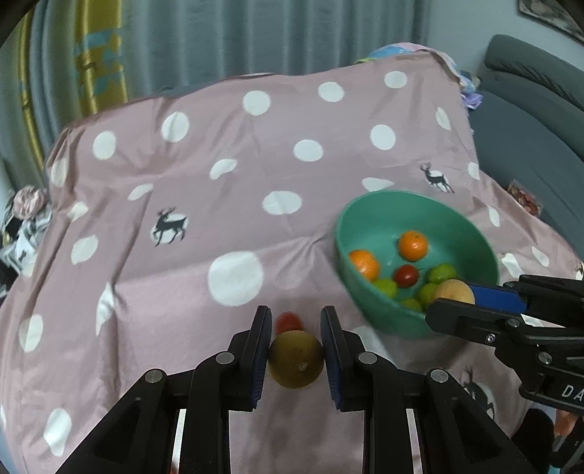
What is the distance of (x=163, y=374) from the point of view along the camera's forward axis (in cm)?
6.3

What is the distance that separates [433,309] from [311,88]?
24.31 inches

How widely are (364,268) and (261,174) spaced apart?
0.31 meters

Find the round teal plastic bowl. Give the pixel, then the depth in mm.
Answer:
[377, 308], 203 mm

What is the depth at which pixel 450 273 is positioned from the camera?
257 millimetres

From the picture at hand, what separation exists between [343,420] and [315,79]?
70.3 centimetres

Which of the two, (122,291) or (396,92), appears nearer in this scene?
(122,291)

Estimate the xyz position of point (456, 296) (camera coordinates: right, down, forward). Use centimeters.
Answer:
(8.7, 3.0, 10.2)

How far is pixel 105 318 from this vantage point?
204 millimetres

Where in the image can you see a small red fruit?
(287, 322)

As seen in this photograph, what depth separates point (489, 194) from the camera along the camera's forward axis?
1.643 ft

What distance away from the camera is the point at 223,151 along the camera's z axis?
0.52m

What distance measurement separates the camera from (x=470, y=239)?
0.26m

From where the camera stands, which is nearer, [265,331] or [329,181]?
[265,331]

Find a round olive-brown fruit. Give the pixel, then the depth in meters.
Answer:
(296, 364), 0.091 meters

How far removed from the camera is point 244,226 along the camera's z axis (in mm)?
368

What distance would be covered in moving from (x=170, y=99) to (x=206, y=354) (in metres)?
0.54

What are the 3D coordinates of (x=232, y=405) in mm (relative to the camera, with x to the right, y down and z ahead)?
(-20, 55, 63)

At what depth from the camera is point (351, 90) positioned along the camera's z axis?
547mm

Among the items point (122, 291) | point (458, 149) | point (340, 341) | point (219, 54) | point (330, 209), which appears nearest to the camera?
point (340, 341)
